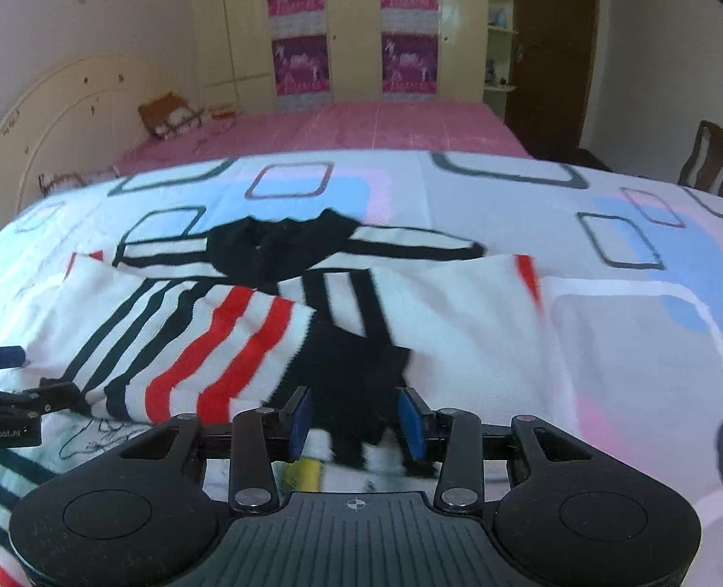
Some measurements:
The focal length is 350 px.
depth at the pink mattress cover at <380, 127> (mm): 1366
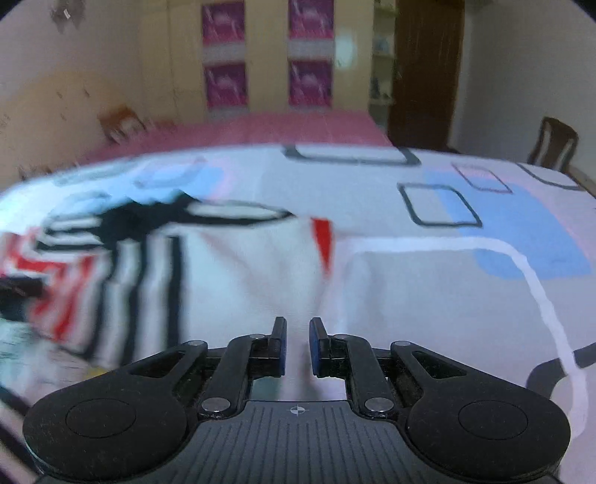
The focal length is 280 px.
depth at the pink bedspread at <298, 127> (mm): 1482
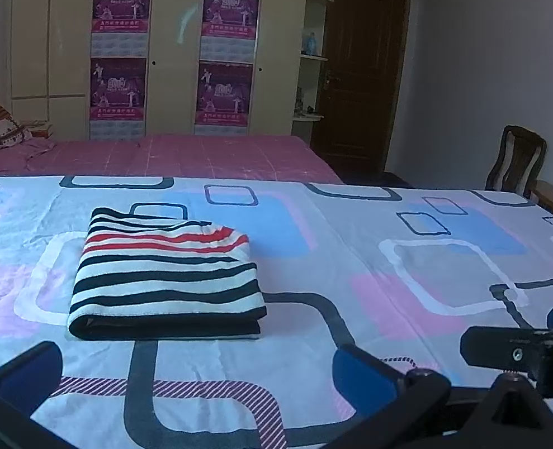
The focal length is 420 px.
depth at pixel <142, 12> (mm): 2464
